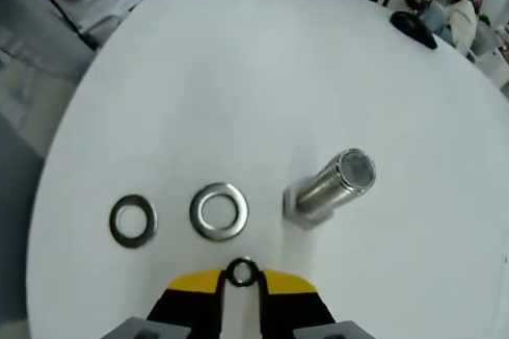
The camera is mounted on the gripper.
Input: How wide is the small washer located at x=226, y=190, for grasping purposes? Measure in inches. Use a full sentence.
Output: The small washer located at x=226, y=190 is roughly 1.4 inches across.
Input: From this vantage point, how far off is the small washer located at x=226, y=190? Measure in inches. Use a full sentence.
Output: The z-distance from the camera to the small washer located at x=226, y=190 is 5.4 inches.
